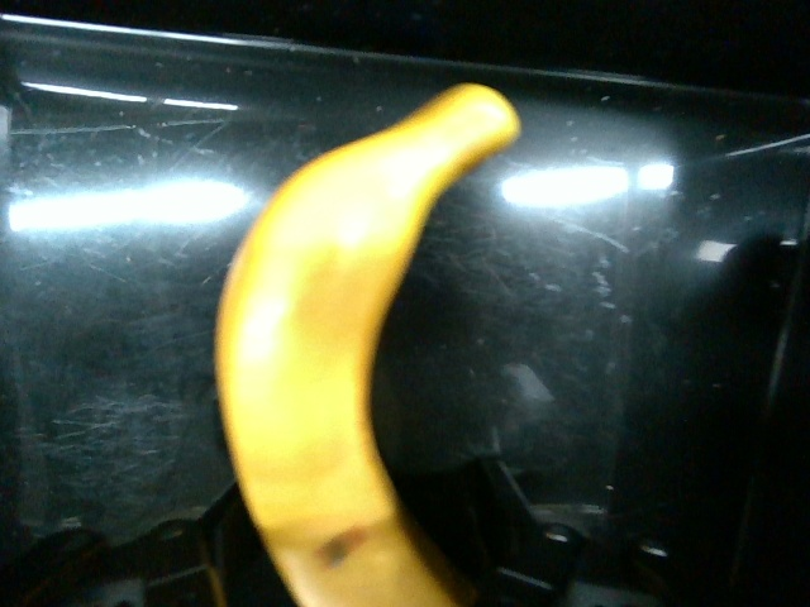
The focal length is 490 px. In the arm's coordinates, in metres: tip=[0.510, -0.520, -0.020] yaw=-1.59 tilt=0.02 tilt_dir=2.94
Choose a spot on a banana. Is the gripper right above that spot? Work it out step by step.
Banana: pixel (319, 266)
Going straight down, the gripper lands at: (378, 494)
Error right in the picture ≈ -0.007 m
Error up in the picture ≈ 0.078 m
Picture right, in the arm's axes = (cos(yaw), sin(yaw)) = (cos(-1.59), sin(-1.59)) = (-0.019, -1.000)
Picture up, in the arm's axes = (-sin(yaw), cos(yaw)) = (1.000, -0.019)
Move = error right × picture right + error up × picture up = -0.007 × (-0.019, -1.000) + 0.078 × (1.000, -0.019) = (0.078, 0.006) m
Target = tip + move = (0.510, -0.520) + (0.078, 0.006) = (0.588, -0.514) m
Length of the move = √(0.078² + 0.006²) = 0.078 m
Lined up (within 0.02 m)? 0.078 ≥ 0.02, so no
